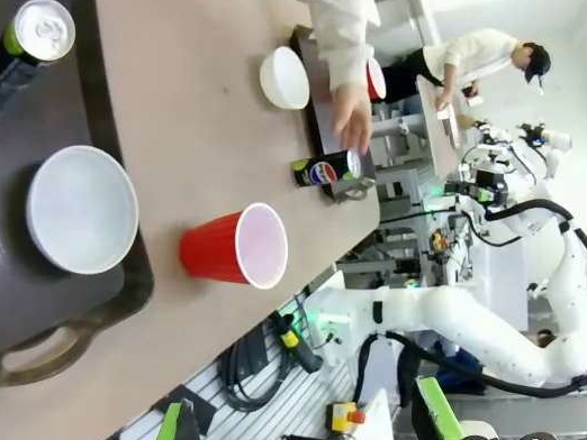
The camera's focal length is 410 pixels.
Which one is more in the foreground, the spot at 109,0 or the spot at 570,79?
The spot at 109,0.
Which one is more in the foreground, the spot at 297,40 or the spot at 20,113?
The spot at 20,113.
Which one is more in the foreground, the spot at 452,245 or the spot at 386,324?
The spot at 386,324.
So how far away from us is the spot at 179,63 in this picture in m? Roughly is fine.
0.52 m.
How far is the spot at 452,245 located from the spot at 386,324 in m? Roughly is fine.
1.98 m.
